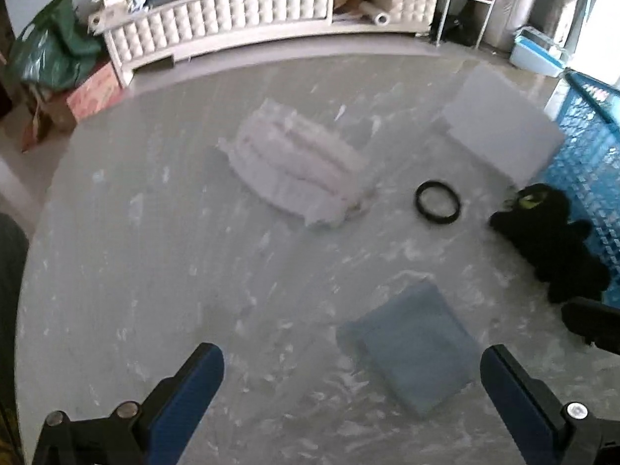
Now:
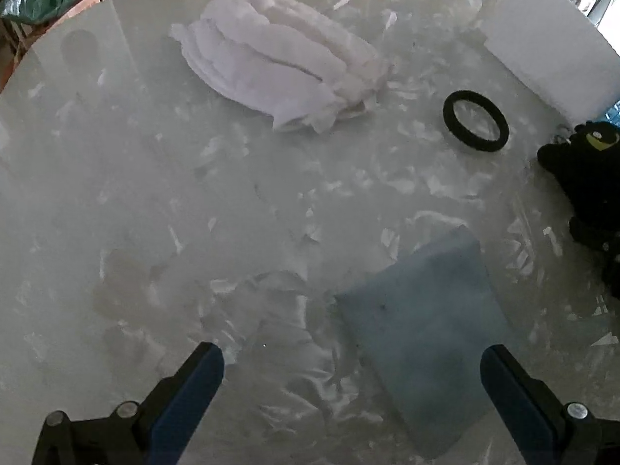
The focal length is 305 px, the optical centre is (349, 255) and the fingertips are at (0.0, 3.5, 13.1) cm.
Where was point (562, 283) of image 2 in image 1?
[509, 306]
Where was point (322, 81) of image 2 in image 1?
[333, 194]
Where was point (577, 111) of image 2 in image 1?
[522, 174]
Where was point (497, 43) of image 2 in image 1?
[458, 128]
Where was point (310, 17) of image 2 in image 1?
[319, 136]
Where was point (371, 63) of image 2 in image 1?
[364, 171]
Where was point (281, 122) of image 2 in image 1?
[310, 222]
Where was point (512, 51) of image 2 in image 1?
[469, 133]
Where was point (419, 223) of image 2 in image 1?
[400, 278]
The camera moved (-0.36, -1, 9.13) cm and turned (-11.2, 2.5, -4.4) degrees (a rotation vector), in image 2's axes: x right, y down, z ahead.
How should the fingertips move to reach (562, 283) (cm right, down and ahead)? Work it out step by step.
In image 1: (509, 306)
Lens distortion: too large to triangulate
Depth ≈ 14.6 cm
Right of the camera ≈ 12.5 cm
Down from the camera ≈ 1.6 cm
Offset = (right, down, depth) − fingertips = (12.5, 1.6, 14.6) − (0.0, 3.5, 13.1) = (12.5, -1.9, 1.5) cm
Would closing now pinch that exact spot? no
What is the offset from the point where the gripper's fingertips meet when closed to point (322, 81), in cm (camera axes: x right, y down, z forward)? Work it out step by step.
In image 1: (333, 194)
Lens distortion: too large to triangulate
Depth ≈ 13.8 cm
Right of the camera ≈ -1.4 cm
Down from the camera ≈ -8.9 cm
Offset = (right, down, depth) − fingertips = (-1.4, -8.9, 13.8) − (0.0, 3.5, 13.1) = (-1.4, -12.4, 0.7) cm
Would closing now pinch that exact spot? no
